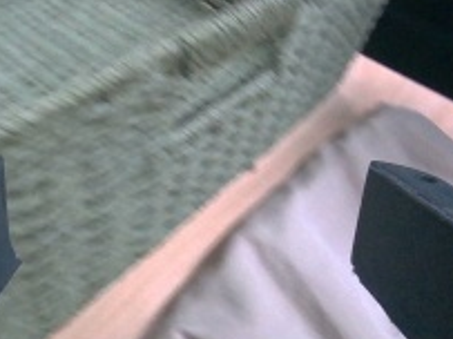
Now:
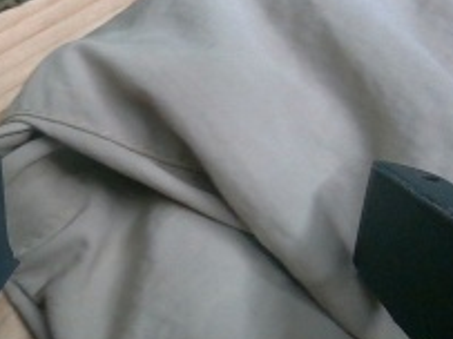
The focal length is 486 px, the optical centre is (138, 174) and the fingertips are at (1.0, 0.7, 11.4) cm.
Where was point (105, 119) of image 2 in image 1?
out of view
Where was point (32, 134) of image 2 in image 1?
out of view
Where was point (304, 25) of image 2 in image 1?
[298, 290]
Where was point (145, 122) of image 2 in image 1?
out of view
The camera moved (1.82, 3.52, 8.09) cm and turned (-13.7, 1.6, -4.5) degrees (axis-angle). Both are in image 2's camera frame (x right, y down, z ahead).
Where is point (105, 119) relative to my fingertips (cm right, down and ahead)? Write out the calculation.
Match in image 1: out of view, so can't triangulate
Depth by eye ≈ 9.3 cm
Right of the camera = (x - centre x) * depth / focal length = (105 - 138) * 9.3 / 486 = -0.6 cm
Down from the camera = (y - centre y) * depth / focal length = (119 - 174) * 9.3 / 486 = -1.1 cm
Offset = (right, down, depth) - fingertips = (-0.6, -1.1, 9.3) - (1.0, 0.7, 11.4) = (-1.6, -1.8, -2.1) cm
Between the fingers? no
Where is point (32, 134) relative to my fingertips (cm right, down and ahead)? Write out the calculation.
Match in image 1: out of view, so can't triangulate
Depth by eye ≈ 9.5 cm
Right of the camera = (x - centre x) * depth / focal length = (32 - 138) * 9.5 / 486 = -2.1 cm
Down from the camera = (y - centre y) * depth / focal length = (134 - 174) * 9.5 / 486 = -0.8 cm
Offset = (right, down, depth) - fingertips = (-2.1, -0.8, 9.5) - (1.0, 0.7, 11.4) = (-3.1, -1.5, -1.9) cm
Between the fingers? no
